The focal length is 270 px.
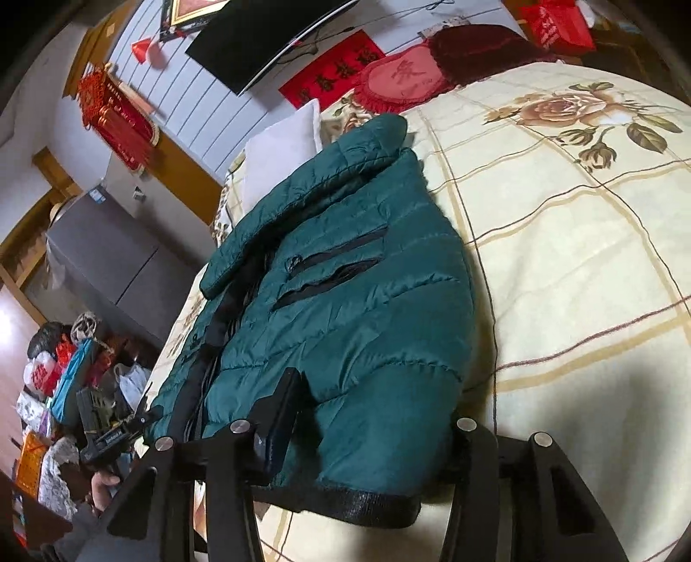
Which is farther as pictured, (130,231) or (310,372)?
(130,231)

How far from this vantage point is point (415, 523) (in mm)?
75

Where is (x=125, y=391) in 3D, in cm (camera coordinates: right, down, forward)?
(-118.0, 44.2, 99.4)

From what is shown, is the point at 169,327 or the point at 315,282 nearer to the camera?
the point at 315,282

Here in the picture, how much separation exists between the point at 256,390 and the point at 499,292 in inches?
6.06

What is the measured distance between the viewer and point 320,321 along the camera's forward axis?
0.152 meters

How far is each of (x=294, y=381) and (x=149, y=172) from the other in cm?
196.6

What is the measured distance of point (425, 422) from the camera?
72 mm

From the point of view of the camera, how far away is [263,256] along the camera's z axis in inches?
13.87

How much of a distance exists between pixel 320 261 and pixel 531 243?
0.536ft

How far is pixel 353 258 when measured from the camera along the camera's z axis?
190 mm

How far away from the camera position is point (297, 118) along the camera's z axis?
0.811 meters

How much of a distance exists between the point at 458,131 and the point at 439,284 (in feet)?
1.020

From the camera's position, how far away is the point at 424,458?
65mm

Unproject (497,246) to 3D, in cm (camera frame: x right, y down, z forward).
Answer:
(8.8, -3.6, 13.7)

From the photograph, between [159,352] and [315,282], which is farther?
[159,352]

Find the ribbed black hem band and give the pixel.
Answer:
[372, 504]

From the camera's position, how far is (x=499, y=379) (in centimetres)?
9.4
